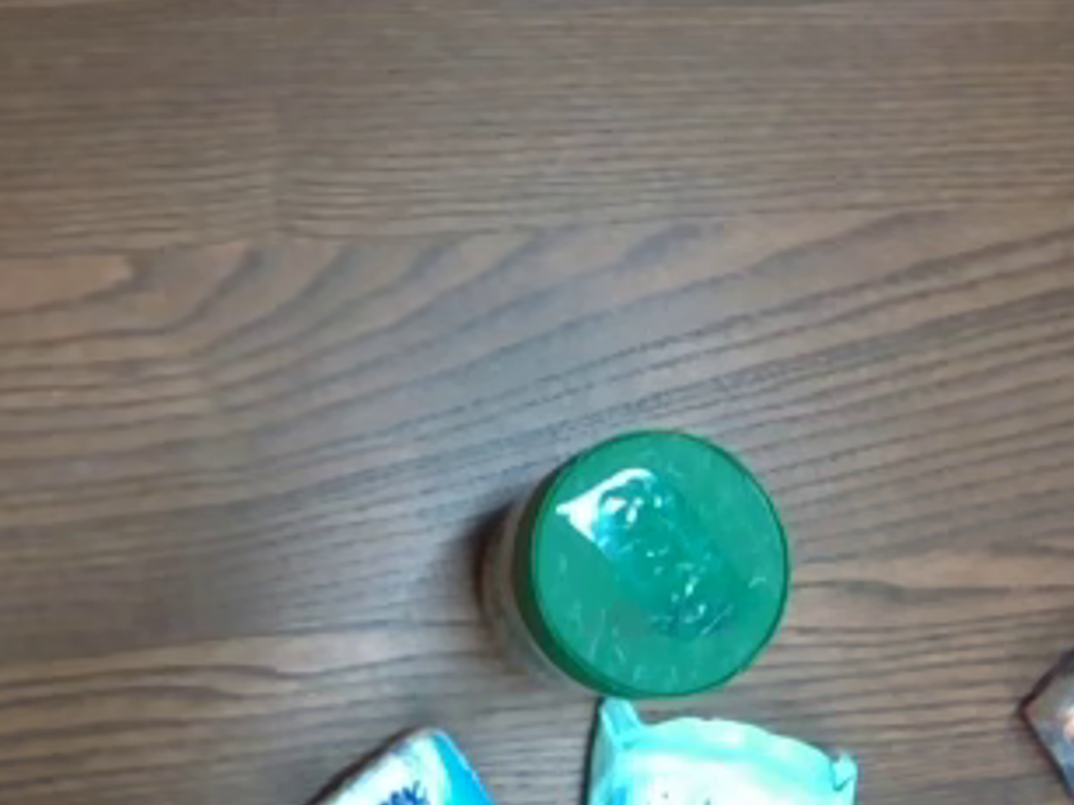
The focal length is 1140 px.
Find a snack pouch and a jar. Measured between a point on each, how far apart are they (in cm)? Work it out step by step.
Snack pouch: at (722, 799), depth ≈ 32.4 cm
Jar: at (634, 554), depth ≈ 27.0 cm
Offset across the image ≈ 8.2 cm
Depth offset = 32.4 - 27.0 = 5.4 cm
Distance = sqrt(offset across the image^2 + depth offset^2) = sqrt(8.2^2 + 5.4^2) = 9.8 cm
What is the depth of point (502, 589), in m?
0.308
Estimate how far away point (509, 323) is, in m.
0.369
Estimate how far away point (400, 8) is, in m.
0.385
